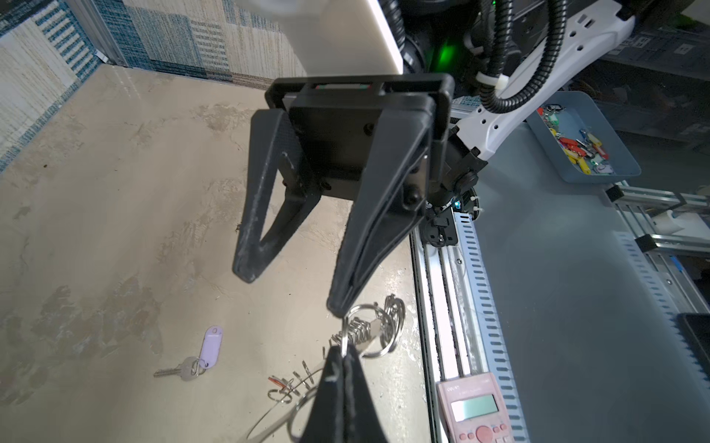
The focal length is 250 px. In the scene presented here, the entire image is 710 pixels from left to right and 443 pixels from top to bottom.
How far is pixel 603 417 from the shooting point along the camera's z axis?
366 mm

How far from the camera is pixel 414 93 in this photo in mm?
109

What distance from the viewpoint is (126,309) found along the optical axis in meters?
0.344

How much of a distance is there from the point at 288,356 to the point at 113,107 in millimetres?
576

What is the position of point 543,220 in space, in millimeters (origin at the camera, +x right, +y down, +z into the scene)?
(424, 13, 525)

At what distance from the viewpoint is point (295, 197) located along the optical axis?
0.147 metres

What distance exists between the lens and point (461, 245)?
469mm

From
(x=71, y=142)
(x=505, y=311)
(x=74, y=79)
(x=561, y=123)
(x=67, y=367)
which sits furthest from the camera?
(x=561, y=123)

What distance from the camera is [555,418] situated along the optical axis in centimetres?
35.7

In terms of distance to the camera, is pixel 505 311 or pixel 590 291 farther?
pixel 590 291

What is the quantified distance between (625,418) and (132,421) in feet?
2.209

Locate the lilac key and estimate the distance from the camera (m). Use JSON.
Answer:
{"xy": [205, 361], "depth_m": 0.329}

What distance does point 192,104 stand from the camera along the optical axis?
1.773 feet

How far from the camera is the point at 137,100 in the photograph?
1.721 ft

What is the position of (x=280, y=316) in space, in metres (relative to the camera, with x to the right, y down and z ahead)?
(-0.093, 0.141, 0.367)

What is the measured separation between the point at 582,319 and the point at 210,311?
2.022 feet

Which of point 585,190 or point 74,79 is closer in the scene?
point 74,79

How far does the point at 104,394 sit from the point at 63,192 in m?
0.315
